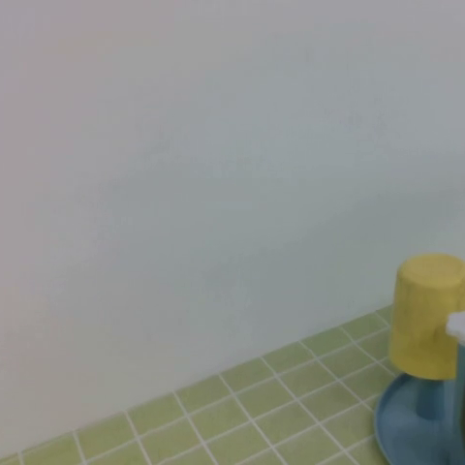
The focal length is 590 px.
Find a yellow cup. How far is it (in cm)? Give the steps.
Pixel: (434, 281)
Edges: (426, 378), (439, 254)
Size in pixels = √((439 − 426)² + (378 − 254)²) = 125 px
True size ≈ 9.9 cm
Distance from the camera = focal length × true size ÷ size in pixels = 590 × 9.9 ÷ 125 = 46.7 cm
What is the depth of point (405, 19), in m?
0.552
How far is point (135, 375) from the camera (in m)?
0.560
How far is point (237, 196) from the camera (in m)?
0.536
